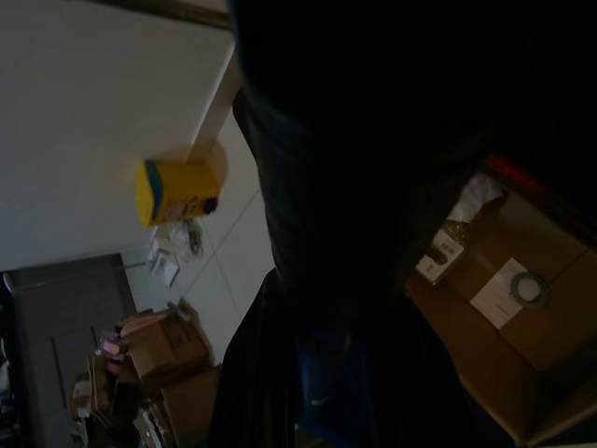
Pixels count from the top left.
Which is closer to the camera if you compare point <517, 300> and point <319, 345>?
point <319, 345>

how far is point <497, 310> from point <495, 317> in real life
Use mm.
14mm

Range to point <496, 303> (mm)?
655mm

